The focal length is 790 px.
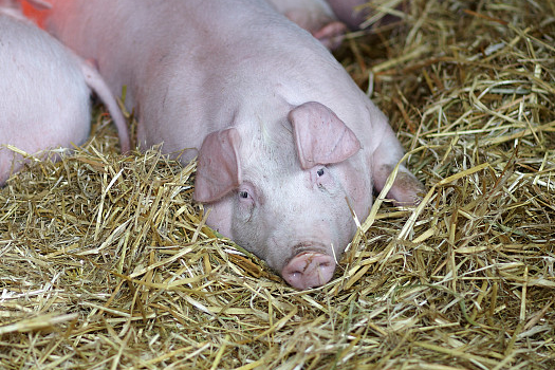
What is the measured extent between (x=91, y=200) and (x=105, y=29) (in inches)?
31.0

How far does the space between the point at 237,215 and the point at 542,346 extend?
0.84 meters

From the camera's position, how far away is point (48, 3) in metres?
2.80

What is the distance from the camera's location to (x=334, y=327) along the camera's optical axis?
1942 mm

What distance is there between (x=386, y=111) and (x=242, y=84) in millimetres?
813

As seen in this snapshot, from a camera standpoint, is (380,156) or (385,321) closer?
(385,321)

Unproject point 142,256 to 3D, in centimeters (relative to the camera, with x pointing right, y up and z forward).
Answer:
(-36, -19, 210)

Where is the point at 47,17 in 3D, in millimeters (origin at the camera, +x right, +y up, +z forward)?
(-905, 659, 3073)

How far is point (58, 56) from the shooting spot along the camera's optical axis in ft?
8.37

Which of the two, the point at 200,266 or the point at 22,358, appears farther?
the point at 200,266

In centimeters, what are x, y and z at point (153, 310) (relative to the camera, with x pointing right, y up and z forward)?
(-31, -31, 196)

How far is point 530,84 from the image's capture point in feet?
9.21

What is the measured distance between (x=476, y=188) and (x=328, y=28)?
4.20ft

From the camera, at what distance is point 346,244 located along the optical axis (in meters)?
2.18

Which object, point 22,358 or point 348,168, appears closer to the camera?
point 22,358

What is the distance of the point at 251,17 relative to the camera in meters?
2.54

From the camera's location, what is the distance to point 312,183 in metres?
2.12

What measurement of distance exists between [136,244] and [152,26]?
87cm

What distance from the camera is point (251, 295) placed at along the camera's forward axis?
2.08m

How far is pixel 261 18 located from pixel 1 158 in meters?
0.94

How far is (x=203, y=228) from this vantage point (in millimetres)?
2196
